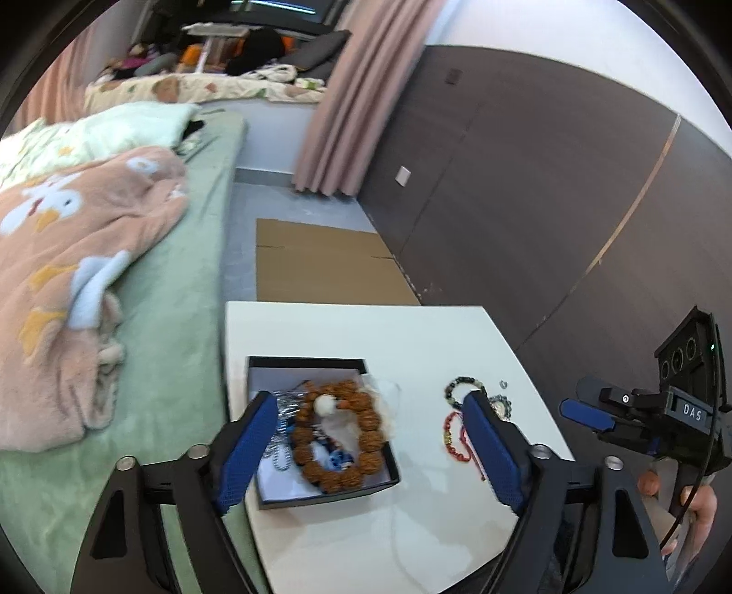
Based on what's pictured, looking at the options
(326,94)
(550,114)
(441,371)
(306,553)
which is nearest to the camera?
(306,553)

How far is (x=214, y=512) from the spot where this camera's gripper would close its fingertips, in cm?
9.0

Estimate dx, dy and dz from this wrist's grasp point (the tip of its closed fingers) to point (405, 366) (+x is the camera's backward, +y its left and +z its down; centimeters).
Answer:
(-21.5, -4.5, 2.7)

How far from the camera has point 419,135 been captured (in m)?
1.193

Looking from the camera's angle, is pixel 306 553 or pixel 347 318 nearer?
pixel 306 553

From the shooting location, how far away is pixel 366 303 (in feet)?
3.603

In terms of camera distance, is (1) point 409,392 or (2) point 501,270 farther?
(2) point 501,270

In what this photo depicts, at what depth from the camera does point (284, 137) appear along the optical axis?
1.340 metres

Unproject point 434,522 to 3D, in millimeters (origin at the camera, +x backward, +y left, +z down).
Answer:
(-214, -63, 199)

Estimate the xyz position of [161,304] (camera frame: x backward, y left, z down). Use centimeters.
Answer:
(-26.7, 24.5, -1.6)

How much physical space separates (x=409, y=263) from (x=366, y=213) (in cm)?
58.0

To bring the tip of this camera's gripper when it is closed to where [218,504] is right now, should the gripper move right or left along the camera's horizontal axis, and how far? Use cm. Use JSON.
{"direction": "left", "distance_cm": 4.1}

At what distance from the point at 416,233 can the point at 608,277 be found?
86.7cm

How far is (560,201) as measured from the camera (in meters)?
0.638

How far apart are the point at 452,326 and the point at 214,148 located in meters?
0.828

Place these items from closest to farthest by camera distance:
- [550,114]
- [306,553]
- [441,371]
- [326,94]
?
[306,553] → [441,371] → [550,114] → [326,94]

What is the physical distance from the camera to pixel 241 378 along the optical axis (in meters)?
0.252

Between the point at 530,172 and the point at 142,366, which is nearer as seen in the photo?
the point at 142,366

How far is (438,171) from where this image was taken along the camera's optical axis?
1096 millimetres

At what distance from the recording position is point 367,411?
8.55 inches

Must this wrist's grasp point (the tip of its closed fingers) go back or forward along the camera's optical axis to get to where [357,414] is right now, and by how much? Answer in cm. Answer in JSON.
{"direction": "forward", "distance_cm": 8.5}

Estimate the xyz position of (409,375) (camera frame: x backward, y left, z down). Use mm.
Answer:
(-338, -49, 71)

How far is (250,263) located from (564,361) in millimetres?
1132

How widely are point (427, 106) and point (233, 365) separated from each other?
58.29 inches

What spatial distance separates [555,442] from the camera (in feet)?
1.097

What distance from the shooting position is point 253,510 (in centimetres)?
17.2

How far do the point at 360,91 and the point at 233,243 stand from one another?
103.2 cm
